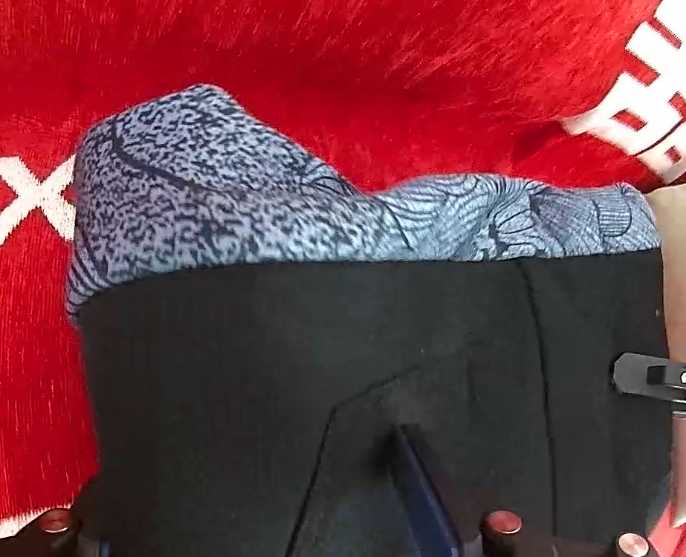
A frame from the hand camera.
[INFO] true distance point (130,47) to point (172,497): 0.174 m
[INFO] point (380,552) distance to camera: 0.102 m
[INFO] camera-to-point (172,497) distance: 0.080 m
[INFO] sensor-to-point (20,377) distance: 0.149 m
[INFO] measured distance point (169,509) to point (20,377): 0.119 m
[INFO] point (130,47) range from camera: 0.162 m
